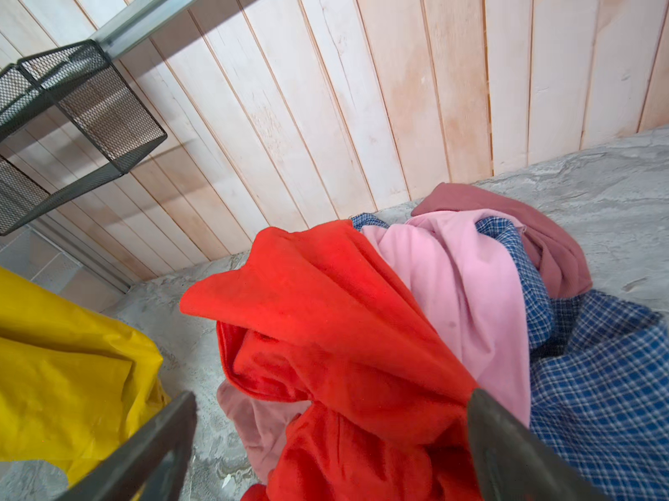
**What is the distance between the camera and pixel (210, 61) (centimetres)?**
about 38.7 cm

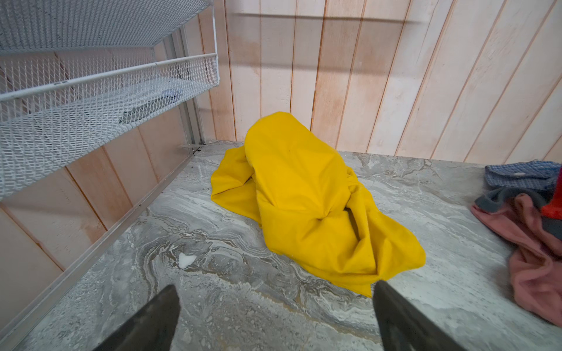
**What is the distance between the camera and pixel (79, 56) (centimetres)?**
about 24.4 cm

